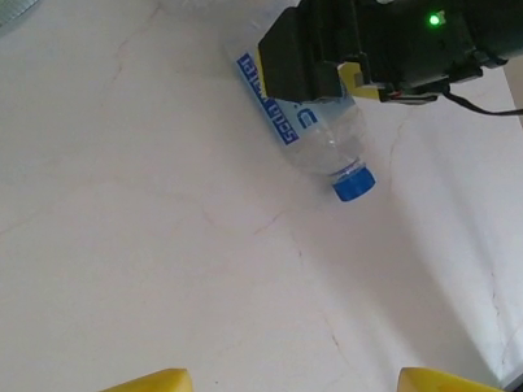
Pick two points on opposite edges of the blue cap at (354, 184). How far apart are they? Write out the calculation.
Physical size ≈ 3.3 cm
Edge pixels: (337, 195), (372, 175)
Size in the image = √((372 − 337)² + (195 − 175)²) = 40 px
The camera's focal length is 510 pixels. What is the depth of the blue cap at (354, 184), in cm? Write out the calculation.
Depth = focal length × physical size ÷ size in the image = 510 × 3.3 ÷ 40 = 42.1 cm
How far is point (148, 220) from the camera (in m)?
0.33
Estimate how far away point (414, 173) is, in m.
0.52
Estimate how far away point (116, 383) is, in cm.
30.2
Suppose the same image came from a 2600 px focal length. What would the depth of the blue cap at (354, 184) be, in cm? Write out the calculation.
Depth = focal length × physical size ÷ size in the image = 2600 × 3.3 ÷ 40 = 214.5 cm
